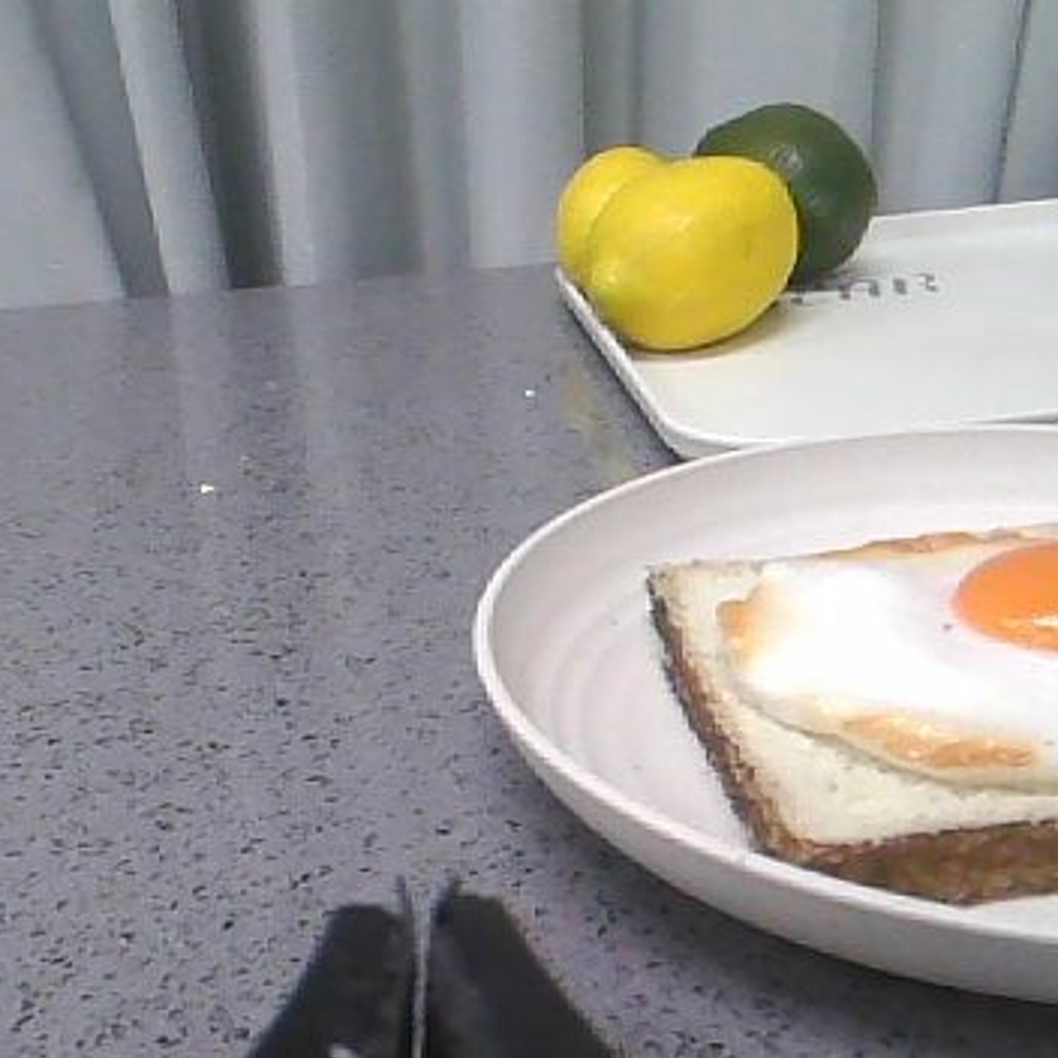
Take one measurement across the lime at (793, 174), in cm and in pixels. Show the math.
Actual size ≈ 6.9 cm
Endpoints: (748, 111), (852, 255)
Size in the image = sqrt((852 - 748)^2 + (255 - 111)^2) = 178 px
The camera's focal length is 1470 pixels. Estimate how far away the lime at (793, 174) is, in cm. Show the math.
Distance = focal length * actual size / size in the image = 1470 * 6.9 / 178 = 57.0 cm
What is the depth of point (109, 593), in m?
0.379
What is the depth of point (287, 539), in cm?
40.2
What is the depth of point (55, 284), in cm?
67.9
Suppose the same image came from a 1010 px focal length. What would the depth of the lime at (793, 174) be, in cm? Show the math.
Distance = focal length * actual size / size in the image = 1010 * 6.9 / 178 = 39.2 cm
